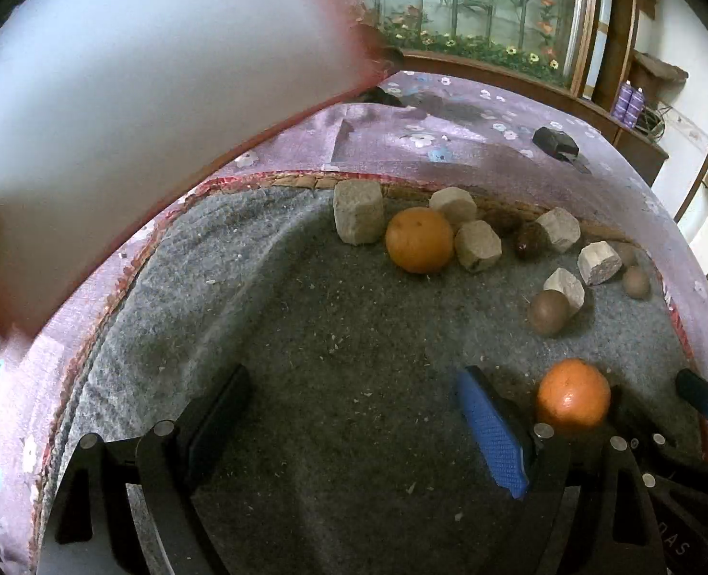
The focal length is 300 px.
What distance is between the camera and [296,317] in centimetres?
13.1

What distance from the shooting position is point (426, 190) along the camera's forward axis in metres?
0.185

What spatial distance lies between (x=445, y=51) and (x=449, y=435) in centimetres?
132.3

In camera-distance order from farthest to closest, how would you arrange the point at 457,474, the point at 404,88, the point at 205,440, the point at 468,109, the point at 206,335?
the point at 404,88 → the point at 468,109 → the point at 206,335 → the point at 457,474 → the point at 205,440

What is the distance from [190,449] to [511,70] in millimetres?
1443

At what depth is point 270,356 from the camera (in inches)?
4.68

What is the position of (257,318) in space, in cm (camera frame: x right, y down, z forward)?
(-4.4, 1.4, 12.9)

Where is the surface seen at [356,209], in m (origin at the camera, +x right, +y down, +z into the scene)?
(0.001, -0.038, 0.143)

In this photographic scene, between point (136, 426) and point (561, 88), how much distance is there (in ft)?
5.229

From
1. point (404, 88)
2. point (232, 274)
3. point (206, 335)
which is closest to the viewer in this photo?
point (206, 335)

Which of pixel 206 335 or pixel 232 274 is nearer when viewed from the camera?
pixel 206 335

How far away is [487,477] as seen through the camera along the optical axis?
0.088 m

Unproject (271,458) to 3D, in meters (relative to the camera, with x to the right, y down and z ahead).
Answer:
(-0.030, 0.062, 0.092)

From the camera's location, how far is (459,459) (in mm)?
94

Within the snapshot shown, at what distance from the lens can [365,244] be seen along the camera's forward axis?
161 mm

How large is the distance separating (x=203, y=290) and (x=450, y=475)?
5.65 inches

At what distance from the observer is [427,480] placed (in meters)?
0.089

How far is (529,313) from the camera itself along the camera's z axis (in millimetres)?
123

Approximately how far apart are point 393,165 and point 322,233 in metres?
0.101

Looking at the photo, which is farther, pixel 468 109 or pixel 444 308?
pixel 468 109

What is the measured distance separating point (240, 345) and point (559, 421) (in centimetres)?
13.5

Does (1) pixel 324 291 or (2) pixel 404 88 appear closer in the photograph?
(1) pixel 324 291

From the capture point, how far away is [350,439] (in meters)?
0.099
